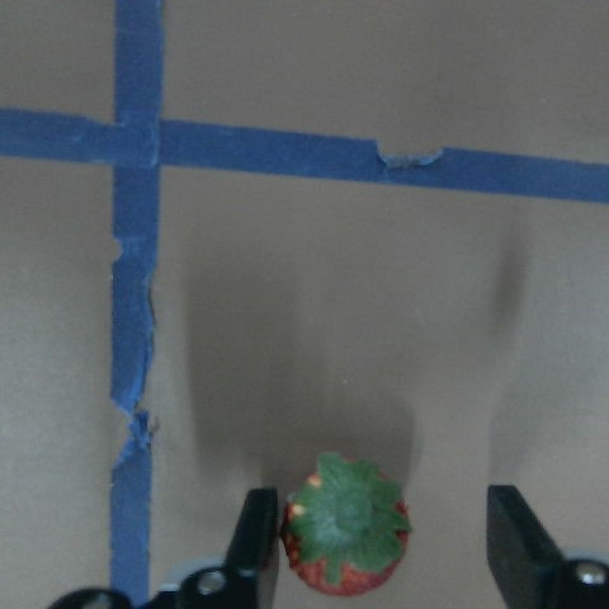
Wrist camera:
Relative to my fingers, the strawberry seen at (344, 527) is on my left.
